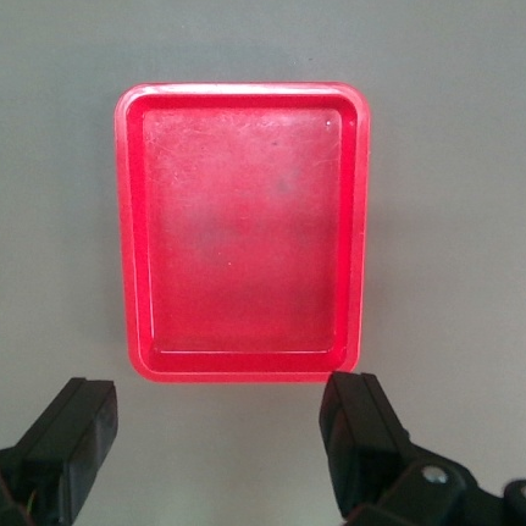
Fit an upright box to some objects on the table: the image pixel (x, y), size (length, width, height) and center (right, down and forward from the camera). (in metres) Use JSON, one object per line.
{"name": "red plastic tray", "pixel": [243, 206], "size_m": [0.329, 0.264, 0.029], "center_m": [-0.022, -0.027, 0.528]}

